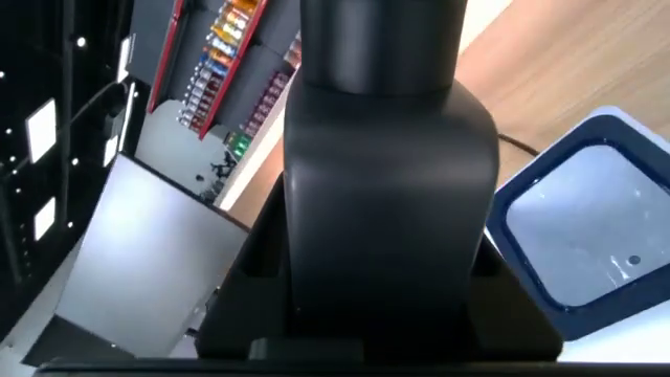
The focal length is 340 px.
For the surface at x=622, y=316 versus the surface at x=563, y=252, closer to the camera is the surface at x=622, y=316.
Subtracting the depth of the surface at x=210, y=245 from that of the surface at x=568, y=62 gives -392 mm.
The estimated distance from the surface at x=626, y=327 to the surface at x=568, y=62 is 256 mm.
